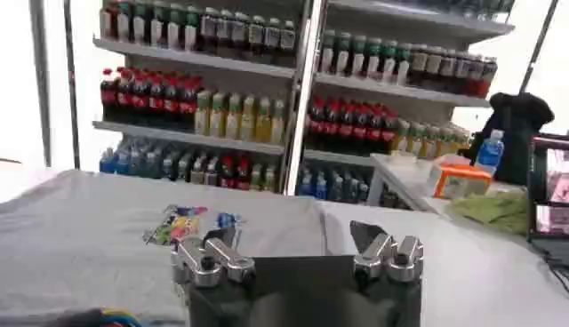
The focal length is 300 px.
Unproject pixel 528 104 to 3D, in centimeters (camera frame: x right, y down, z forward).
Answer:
(100.7, -27.0, 121.8)

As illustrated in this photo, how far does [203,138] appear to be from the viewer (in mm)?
1372

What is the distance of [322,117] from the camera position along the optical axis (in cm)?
141.9

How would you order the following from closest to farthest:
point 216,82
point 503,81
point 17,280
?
point 17,280 → point 216,82 → point 503,81

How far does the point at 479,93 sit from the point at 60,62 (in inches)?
96.99

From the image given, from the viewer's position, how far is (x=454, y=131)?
149.3 cm

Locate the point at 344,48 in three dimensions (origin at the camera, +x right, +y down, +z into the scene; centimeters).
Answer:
(26.1, -55.6, 135.2)

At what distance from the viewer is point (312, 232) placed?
0.554 metres

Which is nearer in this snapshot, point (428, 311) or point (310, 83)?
point (428, 311)

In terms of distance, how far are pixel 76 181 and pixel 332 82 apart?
1092 mm

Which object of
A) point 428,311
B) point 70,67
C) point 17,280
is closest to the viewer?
point 17,280

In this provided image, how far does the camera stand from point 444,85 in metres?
1.441

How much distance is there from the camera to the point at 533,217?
64.8cm

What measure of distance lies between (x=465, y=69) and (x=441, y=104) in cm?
38.2

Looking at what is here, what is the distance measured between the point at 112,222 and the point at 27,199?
0.171 meters

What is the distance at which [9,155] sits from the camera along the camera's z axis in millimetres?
2047

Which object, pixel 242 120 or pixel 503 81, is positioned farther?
pixel 503 81

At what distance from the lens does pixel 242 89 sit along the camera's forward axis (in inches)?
66.39

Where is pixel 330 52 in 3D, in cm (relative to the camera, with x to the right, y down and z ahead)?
(19.5, -53.3, 134.8)

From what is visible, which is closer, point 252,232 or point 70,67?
point 252,232

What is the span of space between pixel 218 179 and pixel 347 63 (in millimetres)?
835

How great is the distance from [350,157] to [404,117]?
0.573 meters

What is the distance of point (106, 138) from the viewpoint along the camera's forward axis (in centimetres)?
200.8
